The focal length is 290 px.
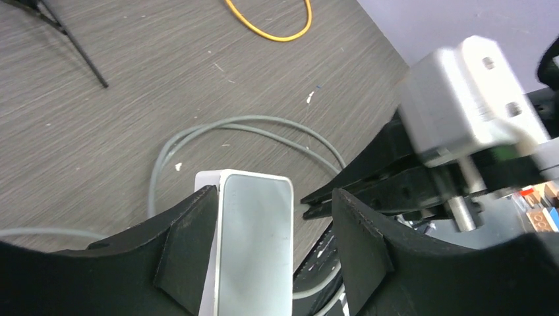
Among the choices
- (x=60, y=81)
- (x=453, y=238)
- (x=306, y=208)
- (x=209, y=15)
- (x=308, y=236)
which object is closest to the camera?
(x=306, y=208)

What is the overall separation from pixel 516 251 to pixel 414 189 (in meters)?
0.12

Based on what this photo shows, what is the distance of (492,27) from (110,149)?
64.4 cm

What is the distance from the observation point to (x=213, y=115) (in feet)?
1.20

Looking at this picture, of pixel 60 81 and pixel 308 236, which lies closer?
pixel 60 81

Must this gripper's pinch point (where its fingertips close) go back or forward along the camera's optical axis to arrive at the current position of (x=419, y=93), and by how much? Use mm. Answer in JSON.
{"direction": "back", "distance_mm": 37}

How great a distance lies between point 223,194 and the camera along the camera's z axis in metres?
0.16

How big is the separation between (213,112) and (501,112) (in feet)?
1.05

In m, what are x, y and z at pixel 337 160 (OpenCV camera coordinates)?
(0.090, 0.000, 0.439)

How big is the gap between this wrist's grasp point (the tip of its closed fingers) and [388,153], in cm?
7.2

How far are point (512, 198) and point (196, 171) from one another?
2.299 feet

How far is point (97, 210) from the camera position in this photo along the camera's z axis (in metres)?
0.28

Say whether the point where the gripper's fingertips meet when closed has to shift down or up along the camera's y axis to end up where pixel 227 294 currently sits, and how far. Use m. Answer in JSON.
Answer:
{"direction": "down", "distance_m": 0.058}

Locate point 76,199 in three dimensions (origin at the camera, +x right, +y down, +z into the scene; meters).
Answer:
(-0.197, 0.039, 0.274)

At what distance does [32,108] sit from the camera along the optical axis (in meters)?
0.28

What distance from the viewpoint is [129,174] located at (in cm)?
30.2

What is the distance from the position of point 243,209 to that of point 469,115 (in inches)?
4.71

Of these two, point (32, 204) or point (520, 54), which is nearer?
point (32, 204)

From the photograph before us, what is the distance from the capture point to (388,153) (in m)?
0.17

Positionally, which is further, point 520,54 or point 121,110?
point 520,54

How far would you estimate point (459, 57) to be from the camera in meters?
0.10

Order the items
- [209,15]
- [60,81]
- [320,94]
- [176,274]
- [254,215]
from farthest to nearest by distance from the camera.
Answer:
[320,94] > [209,15] > [60,81] > [254,215] > [176,274]

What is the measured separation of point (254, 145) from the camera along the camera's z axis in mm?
381

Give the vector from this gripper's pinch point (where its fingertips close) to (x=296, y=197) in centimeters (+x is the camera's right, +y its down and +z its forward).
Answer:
(2.5, 3.3, 23.6)

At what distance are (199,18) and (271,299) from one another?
380mm

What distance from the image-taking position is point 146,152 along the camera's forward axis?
316mm

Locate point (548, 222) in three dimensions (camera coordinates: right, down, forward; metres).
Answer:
(0.602, 0.141, 0.631)
